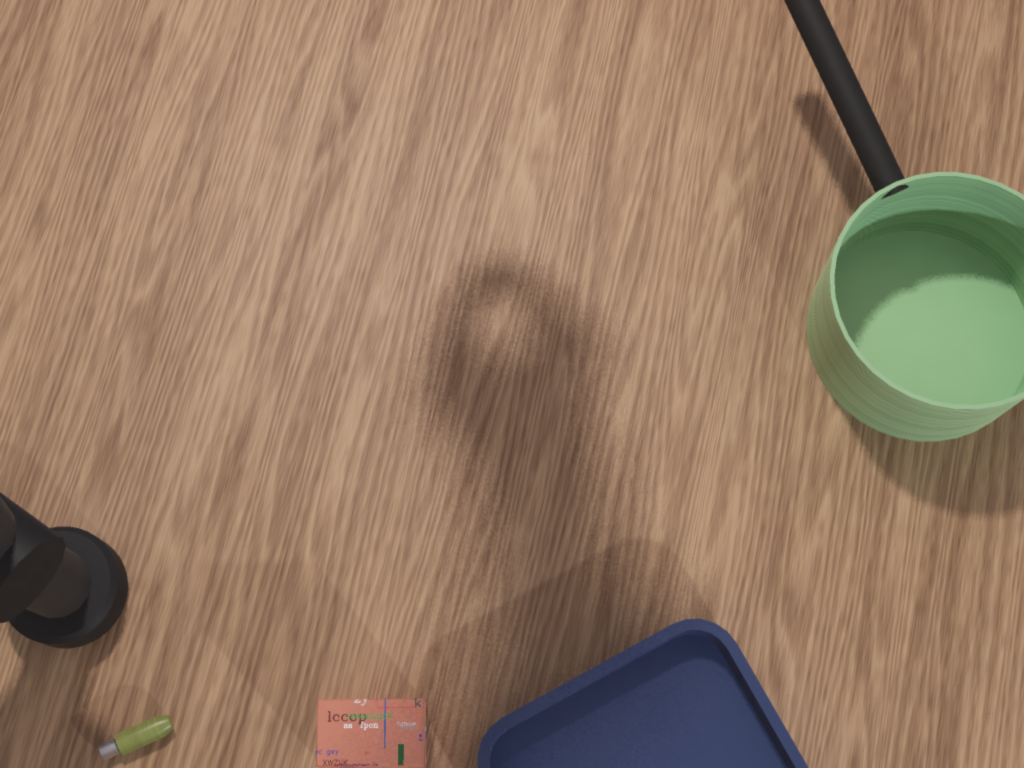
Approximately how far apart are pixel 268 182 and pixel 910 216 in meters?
0.479

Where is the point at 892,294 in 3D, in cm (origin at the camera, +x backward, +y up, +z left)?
(-105.4, 6.6, -28.1)

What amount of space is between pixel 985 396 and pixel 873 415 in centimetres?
9.2

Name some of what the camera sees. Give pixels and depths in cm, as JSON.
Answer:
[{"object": "box", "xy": [371, 733], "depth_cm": 92.0}, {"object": "plug", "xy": [136, 737], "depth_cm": 95.4}]

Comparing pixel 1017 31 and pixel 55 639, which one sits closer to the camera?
pixel 55 639

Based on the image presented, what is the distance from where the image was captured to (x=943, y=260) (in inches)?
41.79

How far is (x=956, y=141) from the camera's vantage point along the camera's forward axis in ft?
3.588

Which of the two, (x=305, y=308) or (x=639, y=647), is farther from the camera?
(x=305, y=308)

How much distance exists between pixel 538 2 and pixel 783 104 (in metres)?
0.209

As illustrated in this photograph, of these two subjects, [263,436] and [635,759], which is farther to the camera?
[263,436]

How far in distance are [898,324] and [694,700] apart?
31.3cm

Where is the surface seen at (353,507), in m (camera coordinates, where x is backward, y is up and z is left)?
(-1.014, -0.088, 0.113)

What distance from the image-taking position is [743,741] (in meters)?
0.963

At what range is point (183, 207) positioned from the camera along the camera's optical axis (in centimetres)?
108.1

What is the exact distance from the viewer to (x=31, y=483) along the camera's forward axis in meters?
1.020

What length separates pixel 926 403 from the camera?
937 millimetres

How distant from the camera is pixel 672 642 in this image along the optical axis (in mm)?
983

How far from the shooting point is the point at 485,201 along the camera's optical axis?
1081 millimetres
